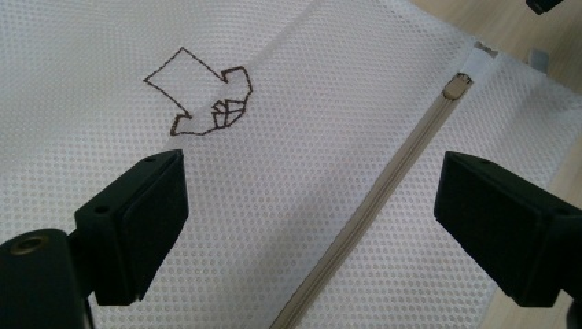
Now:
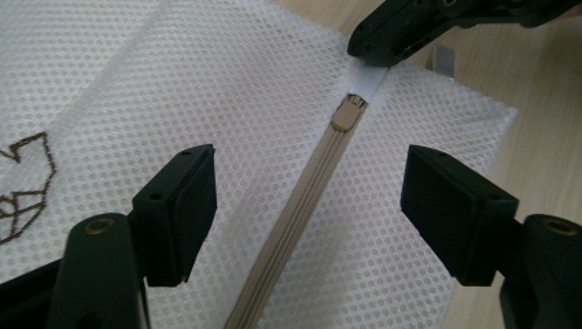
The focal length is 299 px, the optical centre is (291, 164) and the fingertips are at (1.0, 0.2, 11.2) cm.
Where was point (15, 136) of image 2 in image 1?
[225, 65]
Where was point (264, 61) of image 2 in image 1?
[395, 40]
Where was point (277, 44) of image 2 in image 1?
[406, 30]
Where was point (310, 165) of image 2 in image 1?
[420, 124]
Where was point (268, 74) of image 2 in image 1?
[398, 51]
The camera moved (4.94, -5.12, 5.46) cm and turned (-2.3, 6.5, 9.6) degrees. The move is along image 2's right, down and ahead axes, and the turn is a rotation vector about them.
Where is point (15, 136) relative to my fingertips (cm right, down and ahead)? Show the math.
Same point in image 1: (225, 65)
Lens distortion: small
Without the rotation = (225, 65) rotated by (2.3, -6.5, -9.6) degrees = (170, 64)
Parallax in x = 170 - 15 = 155 px
Pixels from centre = 170 - 291 = -121 px
Depth = (focal length * move right - pixels from centre * move ahead) / parallax = (299 * 4.94 - (-121) * 5.46) / 155 = (1477.06 - (-660.66)) / 155 = 2137.72 / 155 = 13.8 cm
Right of the camera ≈ -12.9 cm
Down from the camera ≈ -1.3 cm
From the fingertips = (right, down, depth) - fingertips = (-12.9, -1.3, 13.8) - (1.0, 0.2, 11.2) = (-13.9, -1.5, 2.6) cm
Would closing now pinch that exact spot? no
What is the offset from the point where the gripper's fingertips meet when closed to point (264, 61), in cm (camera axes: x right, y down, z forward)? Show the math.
Same point in image 1: (395, 40)
Lens distortion: small
Without the rotation = (395, 40) rotated by (2.3, -6.5, -9.6) degrees = (337, 17)
Parallax in x = 337 - 264 = 73 px
Pixels from centre = 337 - 291 = 46 px
Depth = (focal length * move right - pixels from centre * move ahead) / parallax = (299 * 4.94 - 46 * 5.46) / 73 = (1477.06 - 251.16) / 73 = 1225.9 / 73 = 16.8 cm
Right of the camera = (x - centre x) * depth / focal length = (264 - 291) * 16.8 / 299 = -1.5 cm
Down from the camera = (y - centre y) * depth / focal length = (61 - 164) * 16.8 / 299 = -5.8 cm
From the fingertips = (right, down, depth) - fingertips = (-1.5, -5.8, 16.8) - (1.0, 0.2, 11.2) = (-2.5, -6.0, 5.6) cm
Would closing now pinch that exact spot? no
